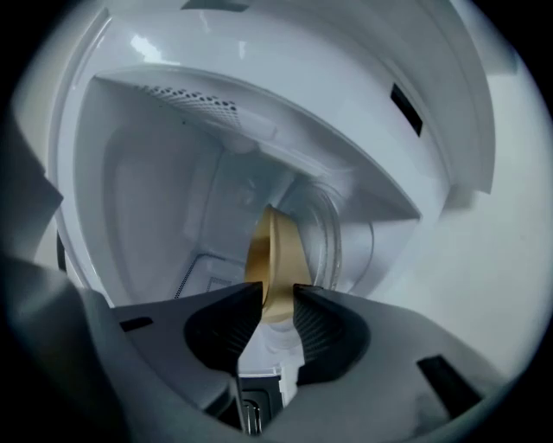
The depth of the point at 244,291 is 78 mm.
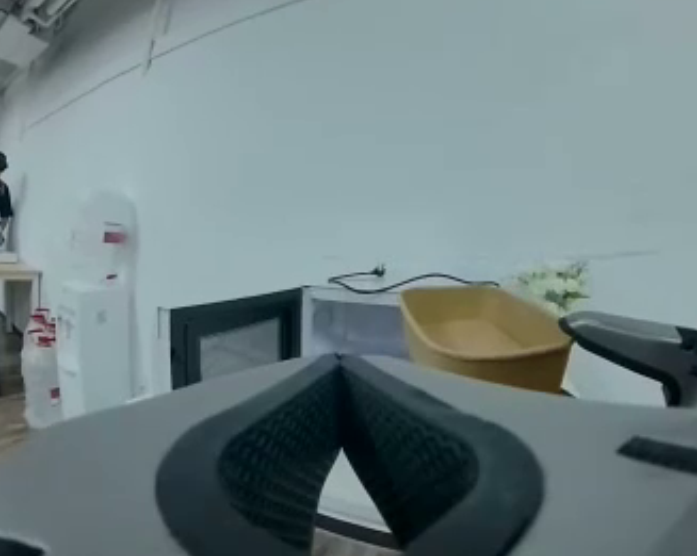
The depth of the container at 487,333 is 313 mm.
